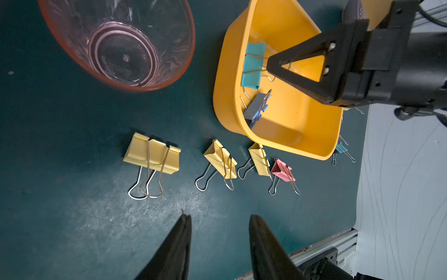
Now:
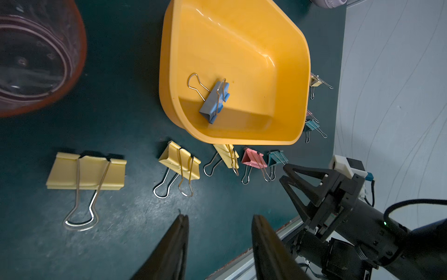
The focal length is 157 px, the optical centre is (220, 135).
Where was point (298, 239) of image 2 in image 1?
[318, 268]
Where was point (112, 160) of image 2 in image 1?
[170, 147]
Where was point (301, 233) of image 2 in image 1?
[322, 261]
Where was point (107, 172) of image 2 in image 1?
[167, 156]
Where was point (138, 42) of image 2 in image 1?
[202, 53]
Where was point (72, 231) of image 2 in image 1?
[131, 202]
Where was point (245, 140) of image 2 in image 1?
[284, 146]
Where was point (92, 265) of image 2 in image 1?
[139, 239]
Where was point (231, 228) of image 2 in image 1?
hidden
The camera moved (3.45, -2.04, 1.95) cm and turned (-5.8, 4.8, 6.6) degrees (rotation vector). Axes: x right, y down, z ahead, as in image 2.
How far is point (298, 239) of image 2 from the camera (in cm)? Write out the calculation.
In image 1: (318, 268)
Lens distortion: small, but non-square pixels can throw off triangulation
Depth ≈ 42.2 cm
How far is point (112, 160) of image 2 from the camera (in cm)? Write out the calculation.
In image 1: (170, 147)
Lens distortion: small
Corrected for the turn = (170, 147) rotated by (5.8, -4.8, -6.6) degrees = (156, 138)
Parallax in x = 156 - 112 = 44 px
Pixels from centre = 156 - 220 = -64 px
Depth = (focal length * move right - pixels from centre * move ahead) / parallax = (157 * 3.45 - (-64) * 1.95) / 44 = (541.65 - (-124.8)) / 44 = 666.45 / 44 = 15.1 cm
